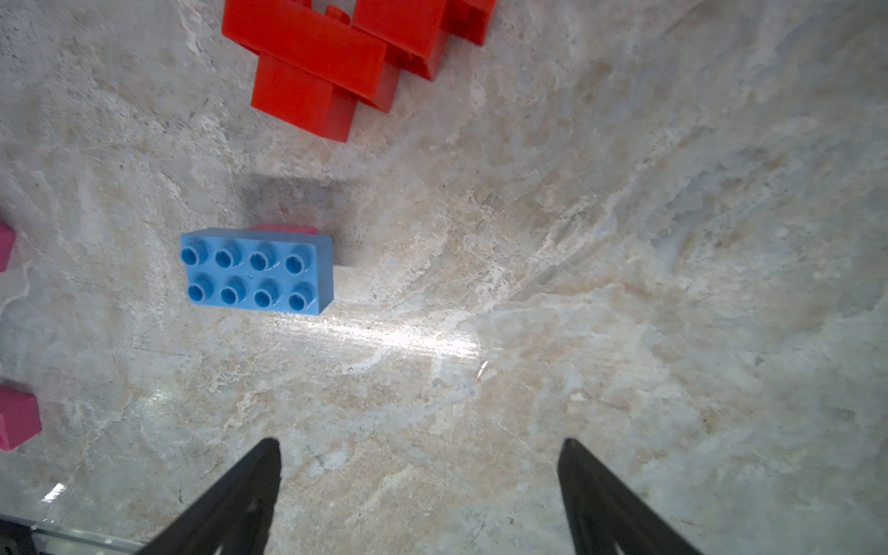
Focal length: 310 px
Query: Say whether the blue brick is less than 190 millimetres from the pincer tips. Write 1 for yes and 0 for no.
Result: 1
